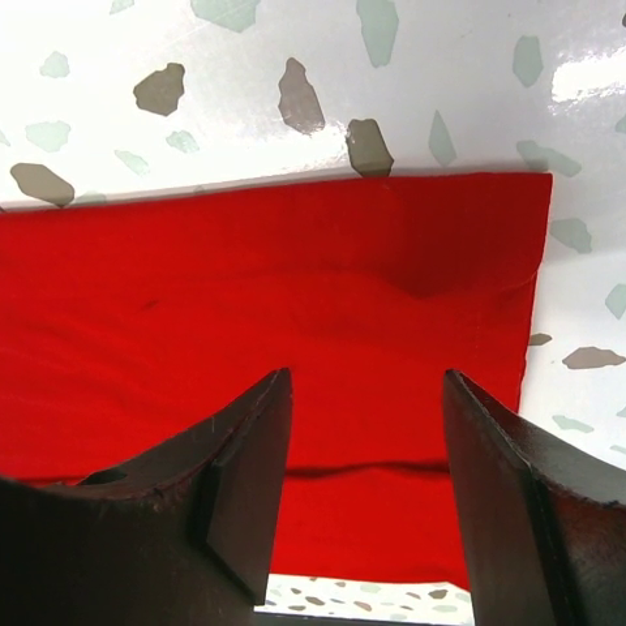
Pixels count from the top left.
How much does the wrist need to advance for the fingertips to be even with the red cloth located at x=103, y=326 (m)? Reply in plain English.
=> The along-axis distance from the fingertips to the red cloth located at x=103, y=326 works out to 0.051 metres.
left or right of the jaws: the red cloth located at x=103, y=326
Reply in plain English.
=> To bring the tool in line with the red cloth located at x=103, y=326, nudge it left.
